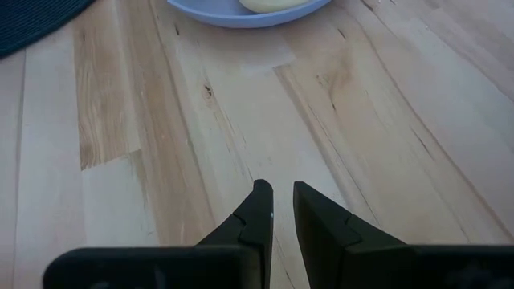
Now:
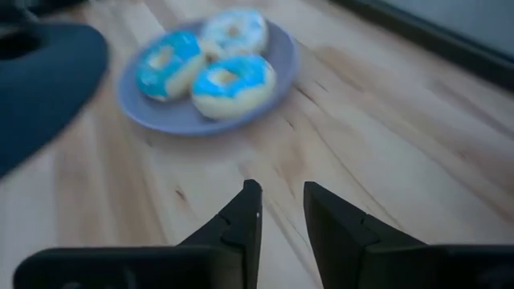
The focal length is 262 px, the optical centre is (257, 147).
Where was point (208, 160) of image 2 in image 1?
[242, 59]
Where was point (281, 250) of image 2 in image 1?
[312, 161]
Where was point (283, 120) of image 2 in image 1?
[333, 27]
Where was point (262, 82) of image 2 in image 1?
out of view
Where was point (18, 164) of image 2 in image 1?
[35, 35]
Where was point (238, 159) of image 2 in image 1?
[276, 62]
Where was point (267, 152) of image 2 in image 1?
[309, 60]
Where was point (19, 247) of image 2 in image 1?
[40, 117]
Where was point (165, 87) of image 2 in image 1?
out of view
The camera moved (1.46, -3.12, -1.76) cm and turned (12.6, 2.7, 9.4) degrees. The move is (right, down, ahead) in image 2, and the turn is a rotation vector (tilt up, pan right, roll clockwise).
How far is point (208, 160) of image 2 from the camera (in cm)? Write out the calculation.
Match in image 1: (242, 59)
Lens distortion: small
Corrected for the turn = (242, 59) rotated by (-12.6, -2.7, -9.4) degrees = (222, 124)
Disparity in y = 124 - 160 = -36 px
Pixels from centre = 124 - 147 = -23 px
Depth = (focal length · move down - pixels from centre · move ahead) / disparity = (262 · (-3.12) - (-23) · (-1.76)) / (-36) = (-817.44 - 40.48) / (-36) = -857.92 / (-36) = 23.8 cm
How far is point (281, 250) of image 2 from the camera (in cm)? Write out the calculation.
Match in image 1: (312, 161)
Lens distortion: small
Corrected for the turn = (312, 161) rotated by (-12.6, -2.7, -9.4) degrees = (307, 211)
Disparity in y = 211 - 250 = -39 px
Pixels from centre = 211 - 147 = 64 px
Depth = (focal length · move down - pixels from centre · move ahead) / disparity = (262 · (-3.12) - 64 · (-1.76)) / (-39) = (-817.44 - (-112.64)) / (-39) = -704.8 / (-39) = 18.1 cm
